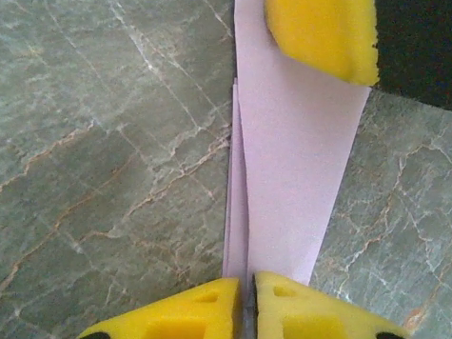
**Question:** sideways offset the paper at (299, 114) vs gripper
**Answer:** Right by 1.5 cm.

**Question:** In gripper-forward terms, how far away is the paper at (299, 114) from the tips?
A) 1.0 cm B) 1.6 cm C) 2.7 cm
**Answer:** C

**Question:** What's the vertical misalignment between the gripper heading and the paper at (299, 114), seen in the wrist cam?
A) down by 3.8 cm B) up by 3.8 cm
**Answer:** B

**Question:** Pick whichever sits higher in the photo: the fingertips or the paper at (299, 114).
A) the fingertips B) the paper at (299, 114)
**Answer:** B

